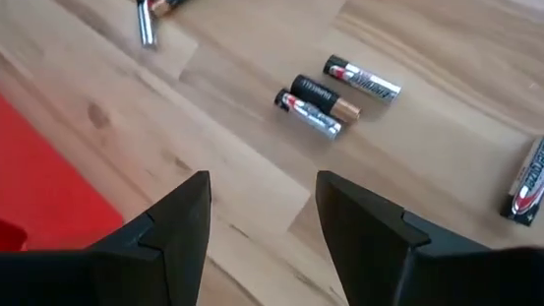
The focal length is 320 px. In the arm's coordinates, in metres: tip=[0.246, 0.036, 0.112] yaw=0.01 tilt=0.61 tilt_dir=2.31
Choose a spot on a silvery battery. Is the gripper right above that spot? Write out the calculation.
Silvery battery: at (521, 206)
Spot straight below the gripper: (329, 170)
Error right in the picture ≈ 0.102 m
Error up in the picture ≈ -0.017 m
Picture right, in the arm's axes = (cos(yaw), sin(yaw)) = (cos(0.01), sin(0.01)) = (1.000, 0.010)
Picture up, in the arm's axes = (-sin(yaw), cos(yaw)) = (-0.010, 1.000)
Move = error right × picture right + error up × picture up = 0.102 × (1.000, 0.010) + (-0.017) × (-0.010, 1.000) = (0.102, -0.016) m
New position = tip + move = (0.246, 0.036) + (0.102, -0.016) = (0.348, 0.020) m
Distance to move = √(0.102² + (-0.016)²) = 0.103 m
Lined up (within 0.02 m)? 0.103 ≥ 0.02, so no
